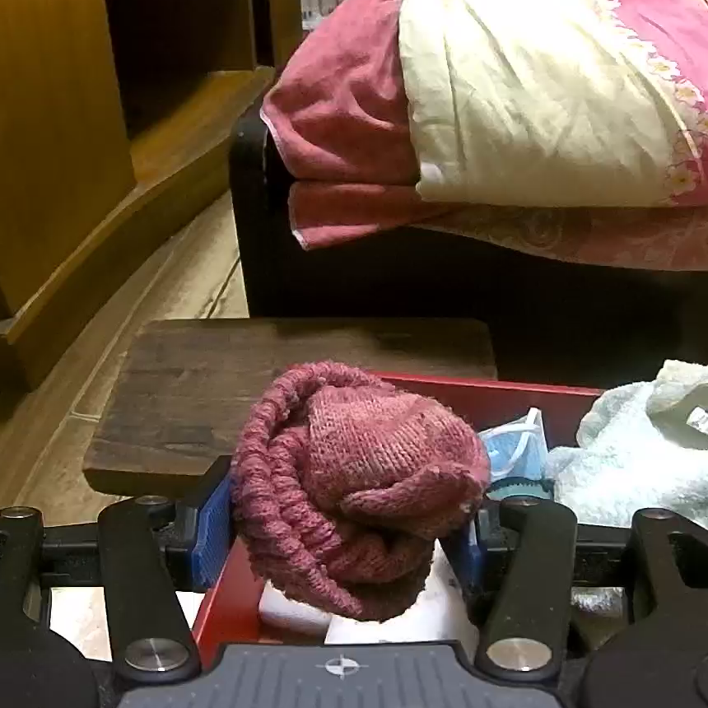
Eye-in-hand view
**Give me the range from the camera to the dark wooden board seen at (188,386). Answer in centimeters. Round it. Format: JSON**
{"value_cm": 41}

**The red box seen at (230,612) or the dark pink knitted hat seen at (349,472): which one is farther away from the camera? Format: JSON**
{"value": "red box"}

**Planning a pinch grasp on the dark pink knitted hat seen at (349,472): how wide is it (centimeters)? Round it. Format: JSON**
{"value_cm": 4}

